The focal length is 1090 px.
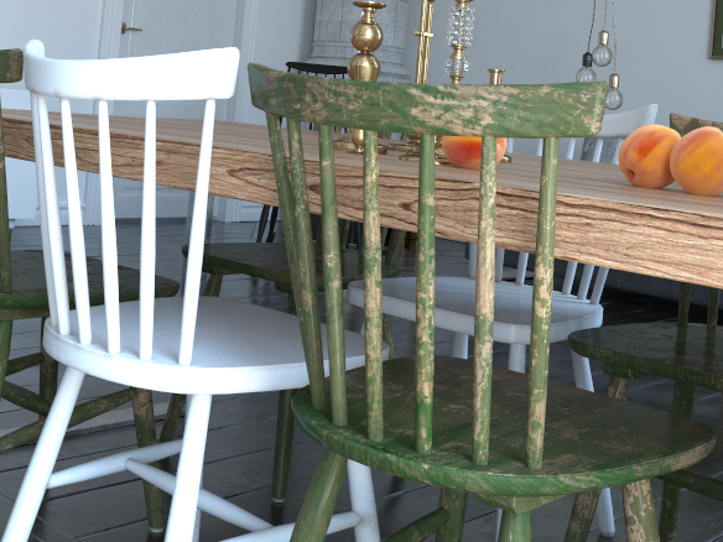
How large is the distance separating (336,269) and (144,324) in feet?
1.12

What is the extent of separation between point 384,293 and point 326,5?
16.6ft

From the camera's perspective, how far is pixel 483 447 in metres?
1.13

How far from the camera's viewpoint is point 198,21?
6.52 meters

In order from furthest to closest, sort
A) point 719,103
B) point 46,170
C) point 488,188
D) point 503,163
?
1. point 719,103
2. point 503,163
3. point 46,170
4. point 488,188

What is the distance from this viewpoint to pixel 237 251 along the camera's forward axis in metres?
2.45

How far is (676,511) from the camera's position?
2129 millimetres

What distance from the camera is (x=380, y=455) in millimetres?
1148

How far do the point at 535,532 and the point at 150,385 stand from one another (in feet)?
3.54

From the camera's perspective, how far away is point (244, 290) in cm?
455

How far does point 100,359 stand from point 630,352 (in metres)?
0.82

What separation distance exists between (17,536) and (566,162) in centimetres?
113

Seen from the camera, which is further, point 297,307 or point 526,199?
point 297,307

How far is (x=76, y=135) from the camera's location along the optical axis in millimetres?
1600

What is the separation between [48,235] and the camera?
148 centimetres

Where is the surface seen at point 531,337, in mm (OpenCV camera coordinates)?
(164, 62, 1090)

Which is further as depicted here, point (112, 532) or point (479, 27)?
point (479, 27)

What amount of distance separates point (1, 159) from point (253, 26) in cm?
526

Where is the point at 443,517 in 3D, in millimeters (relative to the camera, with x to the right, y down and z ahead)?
(109, 324, 1556)

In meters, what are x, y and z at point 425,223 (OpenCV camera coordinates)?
(0.06, -0.05, 1.08)

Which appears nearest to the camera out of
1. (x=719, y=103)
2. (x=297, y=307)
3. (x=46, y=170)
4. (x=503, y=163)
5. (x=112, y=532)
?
(x=297, y=307)

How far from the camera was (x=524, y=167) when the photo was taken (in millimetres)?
1745

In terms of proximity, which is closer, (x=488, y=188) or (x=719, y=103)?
(x=488, y=188)
